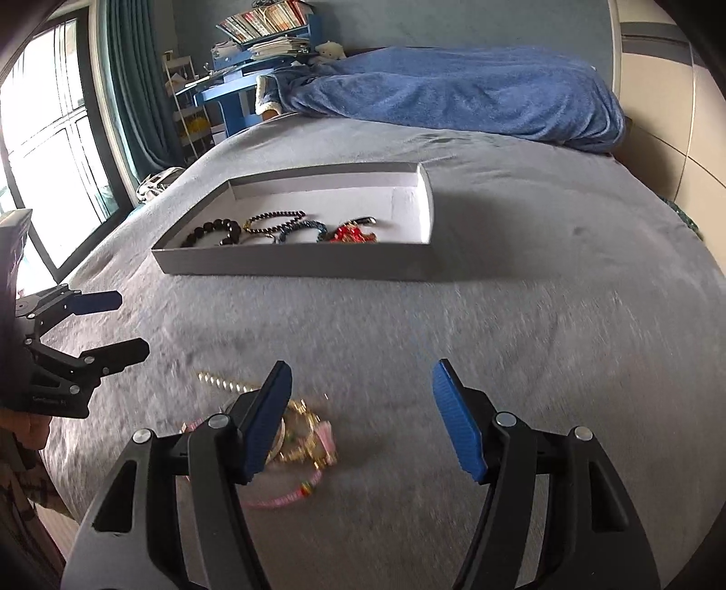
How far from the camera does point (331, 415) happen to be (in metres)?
0.148

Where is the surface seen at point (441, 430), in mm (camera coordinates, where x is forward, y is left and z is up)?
(135, -45, -72)

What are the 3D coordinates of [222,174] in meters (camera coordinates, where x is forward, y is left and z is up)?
(0.509, 0.296, 0.266)

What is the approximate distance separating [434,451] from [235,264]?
218 millimetres

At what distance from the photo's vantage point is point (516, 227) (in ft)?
0.901

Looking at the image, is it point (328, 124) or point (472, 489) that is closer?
point (472, 489)

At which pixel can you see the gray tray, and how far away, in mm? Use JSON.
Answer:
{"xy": [295, 263], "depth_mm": 226}

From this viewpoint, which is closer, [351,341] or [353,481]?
[353,481]

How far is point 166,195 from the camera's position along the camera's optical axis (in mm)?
461

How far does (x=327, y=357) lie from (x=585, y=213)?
1.338 feet

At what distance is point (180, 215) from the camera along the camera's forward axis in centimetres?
38.6

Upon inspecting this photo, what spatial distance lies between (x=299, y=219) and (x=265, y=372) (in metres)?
0.197

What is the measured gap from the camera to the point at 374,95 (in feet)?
2.637

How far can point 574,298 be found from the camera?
0.191m

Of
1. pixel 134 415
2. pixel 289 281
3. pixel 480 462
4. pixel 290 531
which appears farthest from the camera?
pixel 289 281

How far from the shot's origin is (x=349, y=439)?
0.450ft

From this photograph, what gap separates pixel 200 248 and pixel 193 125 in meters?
2.200

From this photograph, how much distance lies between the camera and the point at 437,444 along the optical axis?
13.0 centimetres
